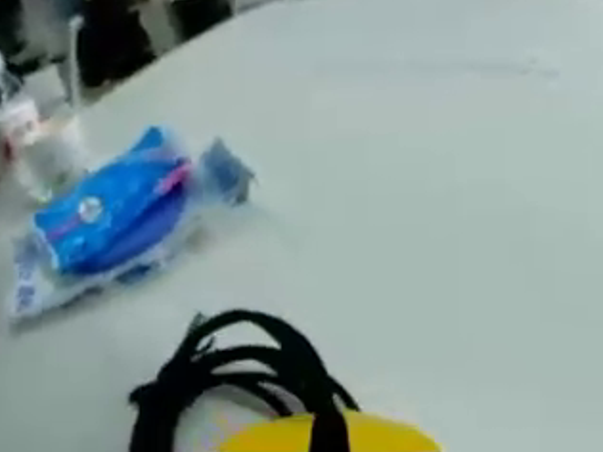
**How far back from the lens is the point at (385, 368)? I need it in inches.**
~6.5in

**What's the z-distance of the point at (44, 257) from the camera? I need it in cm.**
~27.1cm

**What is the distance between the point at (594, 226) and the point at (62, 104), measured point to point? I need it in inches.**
~76.2in

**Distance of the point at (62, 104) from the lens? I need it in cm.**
~155.7cm

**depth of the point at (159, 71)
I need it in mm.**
~697mm

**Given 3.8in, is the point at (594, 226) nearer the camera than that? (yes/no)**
no

